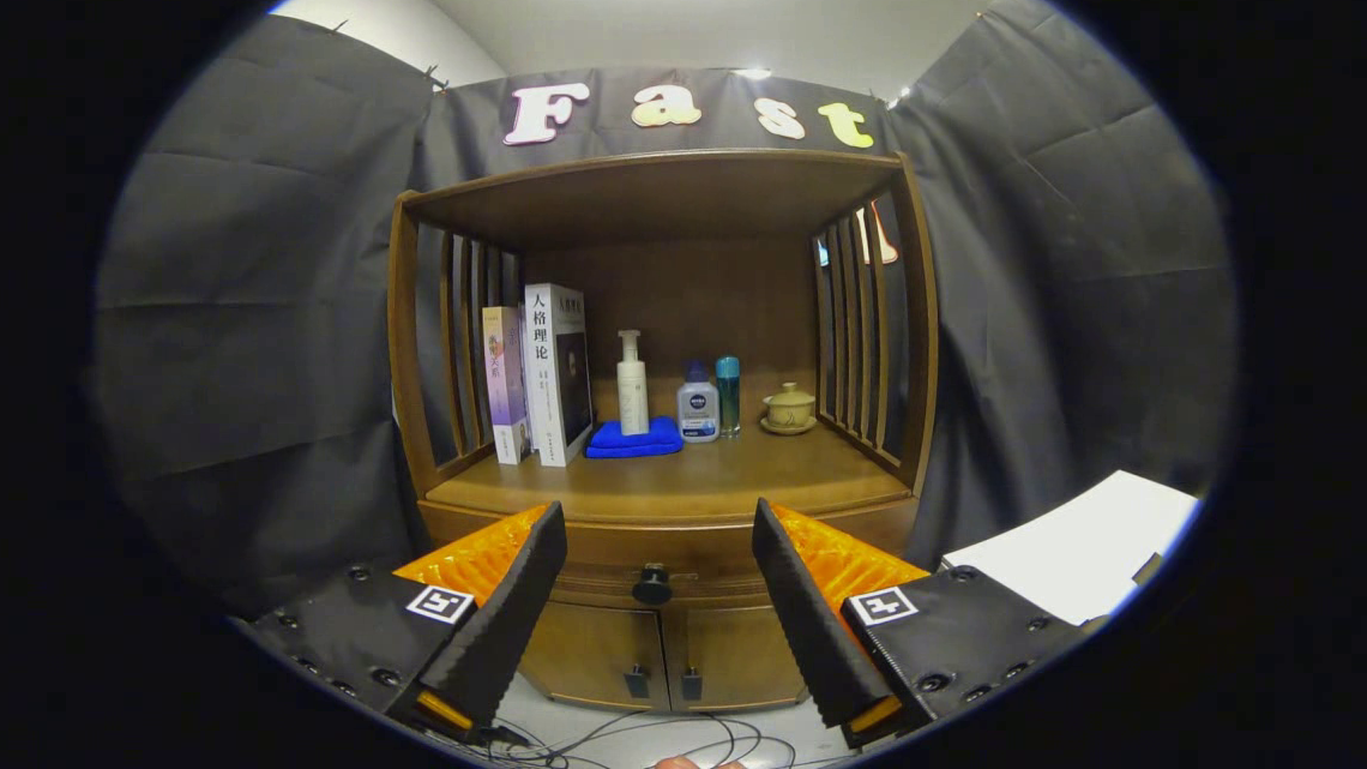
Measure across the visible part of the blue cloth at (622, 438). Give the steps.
True size ≈ 12.4 cm
Endpoints: (590, 442), (678, 433)
Size in pixels = √((678 − 590)² + (442 − 433)²) = 88 px
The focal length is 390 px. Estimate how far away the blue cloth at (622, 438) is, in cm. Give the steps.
Depth = focal length × true size / size in pixels = 390 × 12.4 / 88 = 55.0 cm
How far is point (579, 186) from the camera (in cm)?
38.3
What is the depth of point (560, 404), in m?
0.494
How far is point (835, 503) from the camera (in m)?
0.336
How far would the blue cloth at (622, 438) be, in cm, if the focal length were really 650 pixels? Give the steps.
Depth = focal length × true size / size in pixels = 650 × 12.4 / 88 = 91.6 cm
